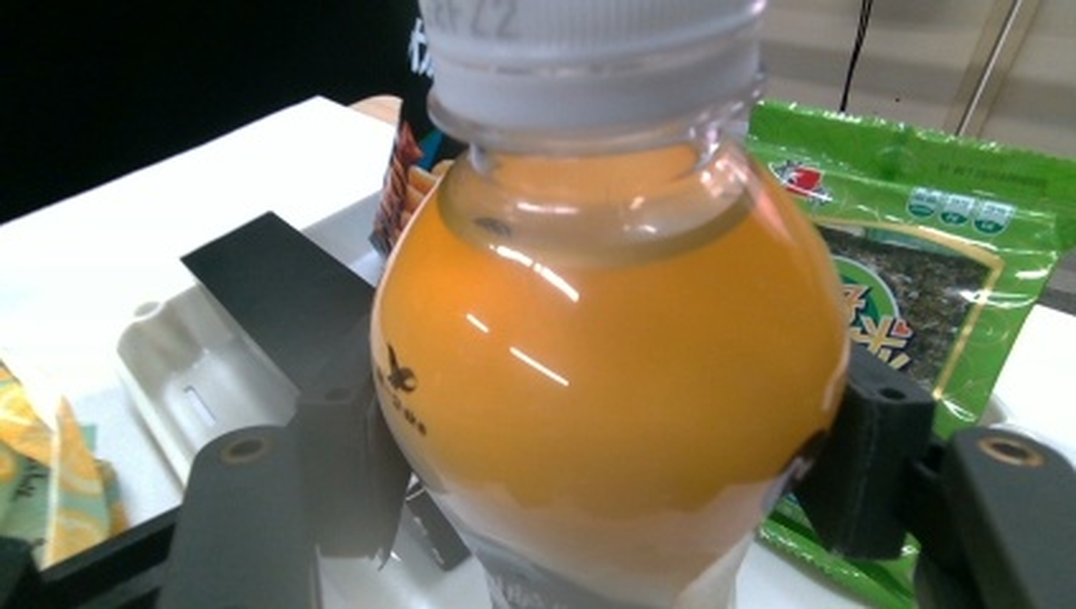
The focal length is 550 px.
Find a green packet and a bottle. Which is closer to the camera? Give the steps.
Green packet: pixel (940, 209), depth ≈ 18.5 cm
Bottle: pixel (610, 338), depth ≈ 5.5 cm
Compare the depths: 5.5 < 18.5
Closer to the camera: bottle
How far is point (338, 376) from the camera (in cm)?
7.7
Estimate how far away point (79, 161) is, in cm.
91.7
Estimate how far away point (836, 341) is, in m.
0.067
